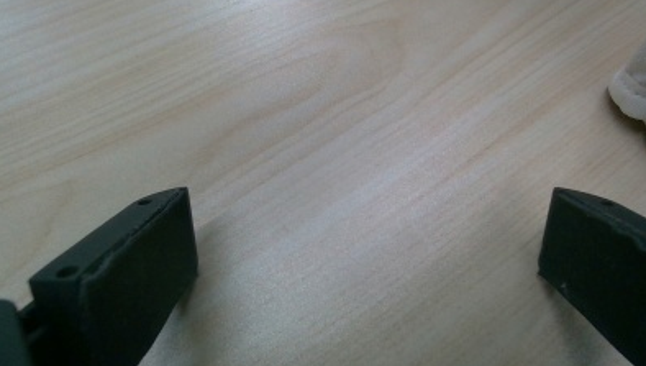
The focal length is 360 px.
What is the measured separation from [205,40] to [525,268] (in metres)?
0.137

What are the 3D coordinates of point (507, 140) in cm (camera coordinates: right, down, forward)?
(6.2, -1.4, 11.7)

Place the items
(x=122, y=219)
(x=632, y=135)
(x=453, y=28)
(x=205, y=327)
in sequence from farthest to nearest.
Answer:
(x=453, y=28) → (x=632, y=135) → (x=205, y=327) → (x=122, y=219)

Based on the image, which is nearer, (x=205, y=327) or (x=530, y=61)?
(x=205, y=327)

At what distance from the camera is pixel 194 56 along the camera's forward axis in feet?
0.449

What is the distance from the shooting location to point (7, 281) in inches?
4.04

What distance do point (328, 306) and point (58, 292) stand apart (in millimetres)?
63

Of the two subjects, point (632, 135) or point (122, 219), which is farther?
point (632, 135)

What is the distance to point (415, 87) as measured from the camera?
127 millimetres

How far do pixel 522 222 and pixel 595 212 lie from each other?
38 millimetres

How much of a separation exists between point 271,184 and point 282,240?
19mm

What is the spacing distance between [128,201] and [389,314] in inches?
3.36

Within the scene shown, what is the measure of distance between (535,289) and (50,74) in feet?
0.591

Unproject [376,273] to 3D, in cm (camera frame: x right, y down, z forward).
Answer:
(1.5, 2.5, 10.0)

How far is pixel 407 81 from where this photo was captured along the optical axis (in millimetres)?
129

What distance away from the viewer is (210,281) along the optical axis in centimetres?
10.1

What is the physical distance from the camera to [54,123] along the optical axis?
125mm

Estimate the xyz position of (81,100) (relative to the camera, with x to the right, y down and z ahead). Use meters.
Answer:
(-0.087, -0.030, 0.129)

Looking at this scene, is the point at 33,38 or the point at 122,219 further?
the point at 33,38

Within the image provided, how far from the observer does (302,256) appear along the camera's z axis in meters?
0.103

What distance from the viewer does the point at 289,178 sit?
0.114 m

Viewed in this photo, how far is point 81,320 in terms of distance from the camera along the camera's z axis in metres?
0.052

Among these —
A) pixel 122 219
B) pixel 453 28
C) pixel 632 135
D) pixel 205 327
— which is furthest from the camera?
pixel 453 28
